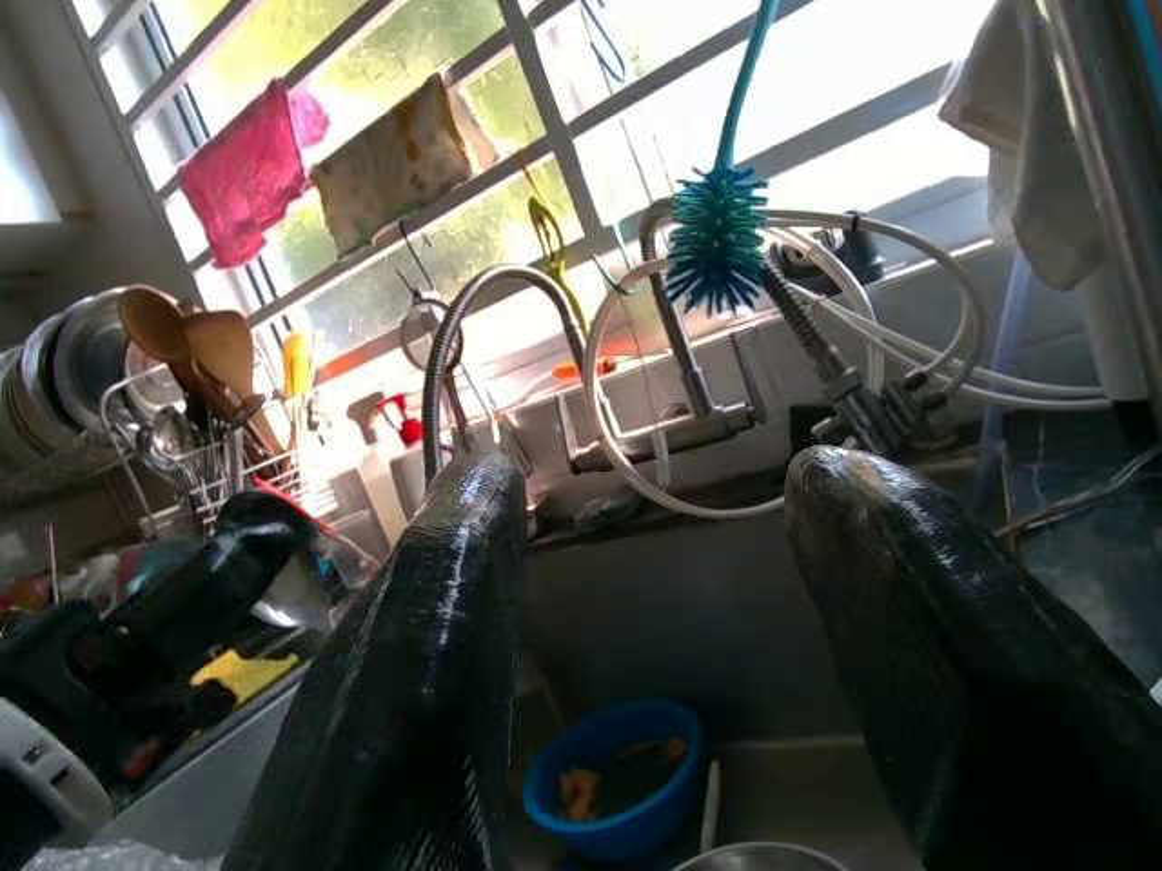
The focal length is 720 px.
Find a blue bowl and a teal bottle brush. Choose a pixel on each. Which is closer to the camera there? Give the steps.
Blue bowl: pixel (640, 830), depth ≈ 55.9 cm
Teal bottle brush: pixel (716, 244), depth ≈ 42.9 cm
Depths: 42.9 < 55.9
Answer: teal bottle brush
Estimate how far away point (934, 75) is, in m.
0.530
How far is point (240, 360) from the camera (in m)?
0.780
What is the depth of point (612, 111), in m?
0.657
